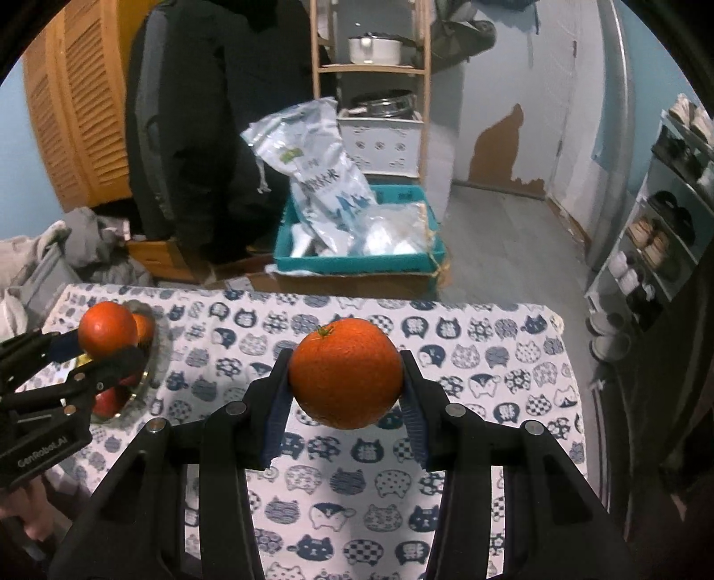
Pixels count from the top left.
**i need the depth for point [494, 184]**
Approx. 1431 millimeters

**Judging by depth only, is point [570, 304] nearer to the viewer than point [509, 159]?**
Yes

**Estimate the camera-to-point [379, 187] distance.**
Approx. 686 millimeters

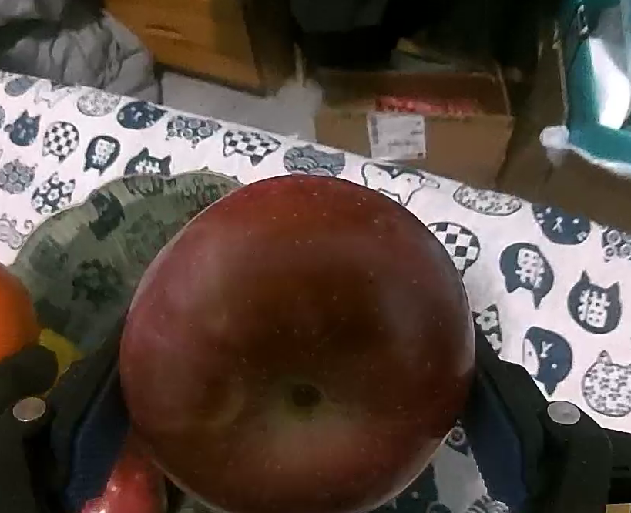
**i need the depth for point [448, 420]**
Approx. 90 millimeters

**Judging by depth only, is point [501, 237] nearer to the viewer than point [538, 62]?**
Yes

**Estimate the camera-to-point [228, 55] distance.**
Approx. 745 millimeters

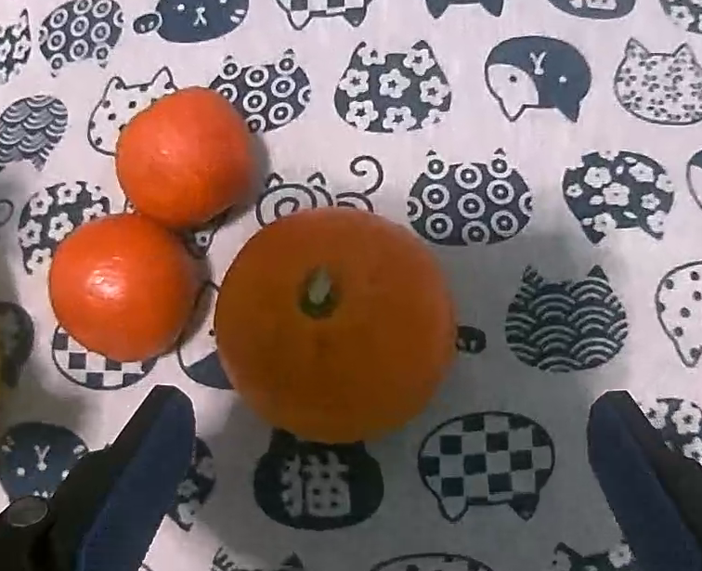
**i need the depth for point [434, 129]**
Approx. 192 millimeters

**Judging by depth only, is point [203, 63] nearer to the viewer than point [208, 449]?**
No

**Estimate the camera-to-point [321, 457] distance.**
Approx. 169 millimeters

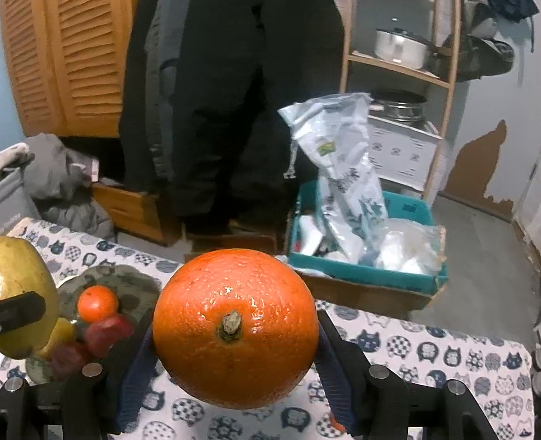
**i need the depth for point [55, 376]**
Approx. 240 millimeters

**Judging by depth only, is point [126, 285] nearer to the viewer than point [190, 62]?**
Yes

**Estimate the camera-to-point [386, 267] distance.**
Approx. 536 millimeters

